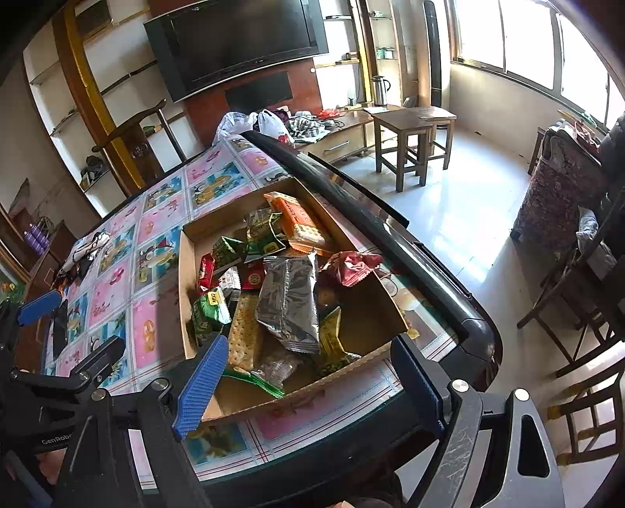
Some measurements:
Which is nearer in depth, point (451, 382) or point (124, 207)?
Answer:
The nearer one is point (451, 382).
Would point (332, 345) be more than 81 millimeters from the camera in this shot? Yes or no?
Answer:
yes
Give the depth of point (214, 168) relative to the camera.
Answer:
Depth: 545 millimeters.
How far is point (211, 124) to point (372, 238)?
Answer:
Looks like 1668 millimeters.
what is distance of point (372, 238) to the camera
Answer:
The depth is 300 millimeters.
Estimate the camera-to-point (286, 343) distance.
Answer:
It's about 214 millimeters away.
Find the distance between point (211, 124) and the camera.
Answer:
About 1385 millimeters from the camera.
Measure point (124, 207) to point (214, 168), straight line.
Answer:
It's about 357 millimeters.
